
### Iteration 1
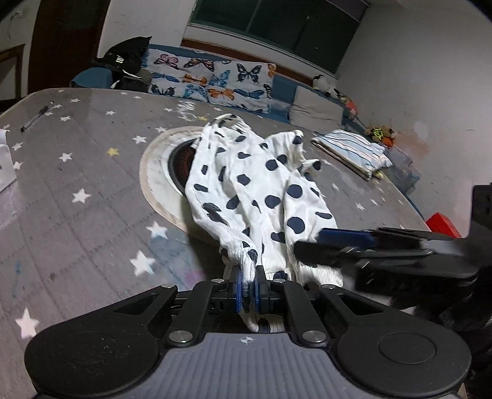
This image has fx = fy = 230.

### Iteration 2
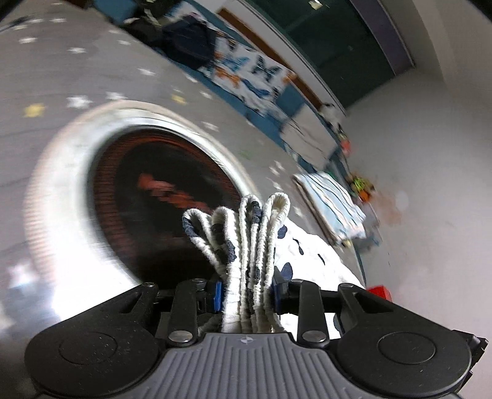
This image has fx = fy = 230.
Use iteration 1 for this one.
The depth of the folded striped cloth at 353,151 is 59 cm.
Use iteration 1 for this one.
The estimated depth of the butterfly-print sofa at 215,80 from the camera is 163 cm.
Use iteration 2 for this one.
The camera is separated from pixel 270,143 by 55 cm.
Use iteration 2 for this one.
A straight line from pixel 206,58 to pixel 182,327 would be 157 cm long.
